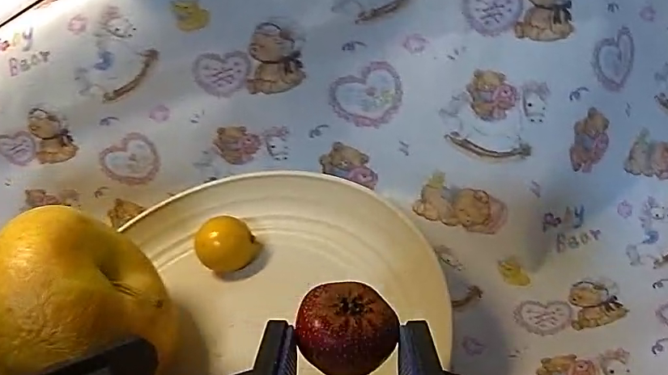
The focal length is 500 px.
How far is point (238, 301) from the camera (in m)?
0.222
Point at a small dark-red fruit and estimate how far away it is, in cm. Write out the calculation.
Position in the image: (347, 330)
Endpoints: (308, 292), (380, 364)
Size in the image = sqrt((380 - 308)**2 + (364 - 292)**2) = 102 px
Real size ~ 2.6 cm
Distance from the camera = focal length * real size / size in the image = 500 * 2.6 / 102 = 12.7 cm
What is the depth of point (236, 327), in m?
0.212
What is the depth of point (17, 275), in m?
0.144
